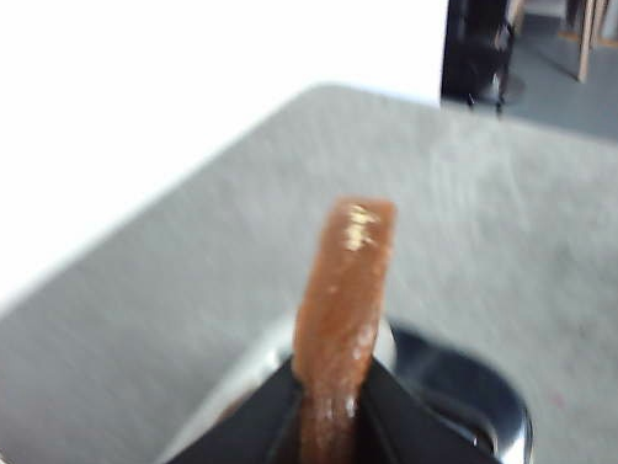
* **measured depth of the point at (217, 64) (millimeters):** 818
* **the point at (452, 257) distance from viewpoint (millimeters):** 644
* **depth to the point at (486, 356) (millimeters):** 532
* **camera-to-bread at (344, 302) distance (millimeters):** 110
